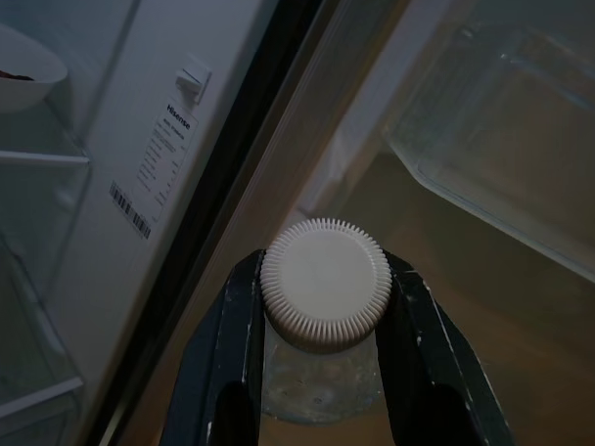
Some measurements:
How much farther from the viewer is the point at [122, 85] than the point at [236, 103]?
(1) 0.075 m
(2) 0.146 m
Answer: 1
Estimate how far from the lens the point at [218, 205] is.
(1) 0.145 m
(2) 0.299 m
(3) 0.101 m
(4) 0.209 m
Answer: 2
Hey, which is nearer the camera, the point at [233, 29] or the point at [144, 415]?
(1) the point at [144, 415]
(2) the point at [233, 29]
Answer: 2
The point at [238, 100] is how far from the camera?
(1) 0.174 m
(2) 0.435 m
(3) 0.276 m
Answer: 3
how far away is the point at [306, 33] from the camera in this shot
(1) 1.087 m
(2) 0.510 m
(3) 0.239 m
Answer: 3
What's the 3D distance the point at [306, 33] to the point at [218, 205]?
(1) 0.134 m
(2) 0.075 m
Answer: 1
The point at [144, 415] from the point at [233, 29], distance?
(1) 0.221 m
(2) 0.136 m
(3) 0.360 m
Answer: 3
